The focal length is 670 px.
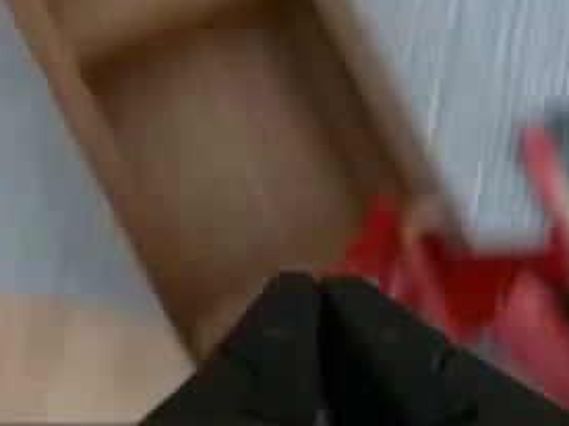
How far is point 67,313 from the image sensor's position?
200 millimetres

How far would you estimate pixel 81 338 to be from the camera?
200 millimetres

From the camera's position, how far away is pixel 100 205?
0.663 ft

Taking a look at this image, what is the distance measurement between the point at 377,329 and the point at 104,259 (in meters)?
0.14

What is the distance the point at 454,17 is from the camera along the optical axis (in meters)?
0.23

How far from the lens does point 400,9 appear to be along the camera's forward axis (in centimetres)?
22.5

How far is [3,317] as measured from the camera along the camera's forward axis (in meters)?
0.20

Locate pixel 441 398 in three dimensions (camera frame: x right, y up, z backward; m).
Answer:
(0.015, -0.017, -0.065)

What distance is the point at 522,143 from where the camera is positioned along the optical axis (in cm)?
23.3

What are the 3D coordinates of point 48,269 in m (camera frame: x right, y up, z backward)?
(-0.071, -0.017, -0.199)

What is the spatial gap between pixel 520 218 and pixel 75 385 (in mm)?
154

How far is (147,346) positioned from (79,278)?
0.03m

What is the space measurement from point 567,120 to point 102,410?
18.1cm

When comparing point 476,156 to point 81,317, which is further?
point 476,156

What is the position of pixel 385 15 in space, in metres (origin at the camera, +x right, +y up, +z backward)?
(0.034, 0.067, -0.224)

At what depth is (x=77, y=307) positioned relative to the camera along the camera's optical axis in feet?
0.66

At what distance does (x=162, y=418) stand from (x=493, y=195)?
0.19 m

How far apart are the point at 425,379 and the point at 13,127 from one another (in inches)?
6.53

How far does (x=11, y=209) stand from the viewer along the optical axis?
7.75 inches
